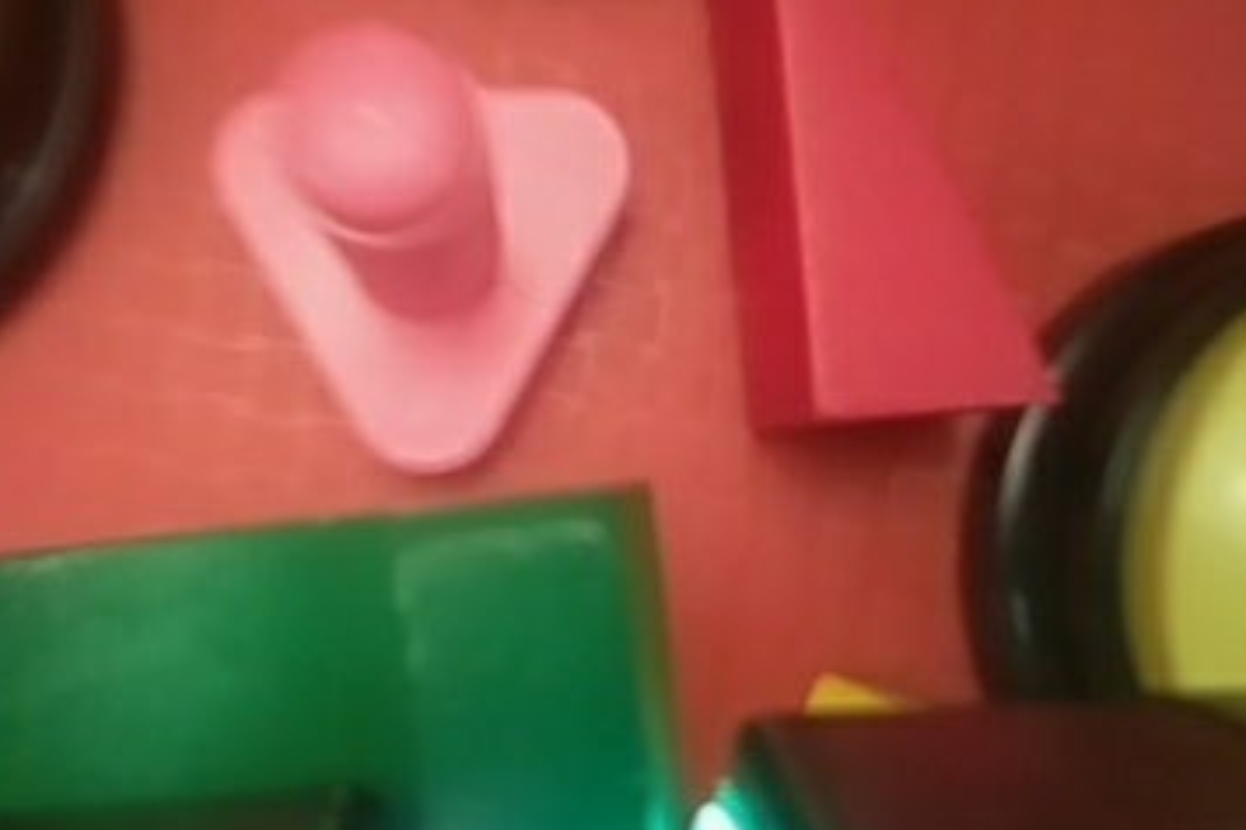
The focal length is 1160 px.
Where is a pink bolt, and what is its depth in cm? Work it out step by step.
Pixel: (383, 148)
Opposite edges: (296, 187), (486, 157)
Size in the image = sqrt((486 - 296)^2 + (187 - 157)^2) = 192 px
True size ≈ 1.5 cm
Distance from the camera = focal length * true size / size in the image = 1160 * 1.5 / 192 = 9.1 cm
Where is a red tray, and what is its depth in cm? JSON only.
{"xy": [1121, 61], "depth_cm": 15.1}
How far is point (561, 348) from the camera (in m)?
0.145
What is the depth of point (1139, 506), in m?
0.122
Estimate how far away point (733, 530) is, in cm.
14.7
